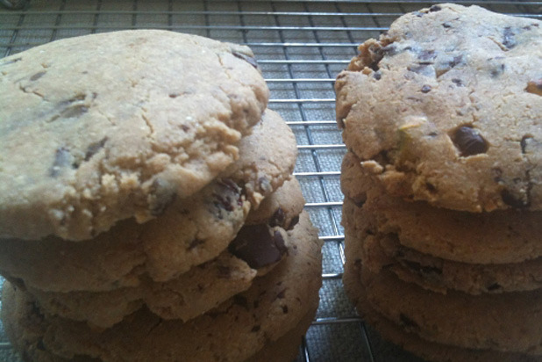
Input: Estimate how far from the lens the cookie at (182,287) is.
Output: 22.3 centimetres
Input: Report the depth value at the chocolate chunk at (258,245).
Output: 23.3 centimetres
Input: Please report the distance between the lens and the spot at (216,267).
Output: 22.6 centimetres
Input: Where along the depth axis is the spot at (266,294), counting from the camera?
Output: 24.6 centimetres
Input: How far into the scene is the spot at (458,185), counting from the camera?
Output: 22.5 centimetres
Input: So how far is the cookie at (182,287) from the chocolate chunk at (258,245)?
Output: 2.6 centimetres
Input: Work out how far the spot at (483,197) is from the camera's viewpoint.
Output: 22.4 centimetres
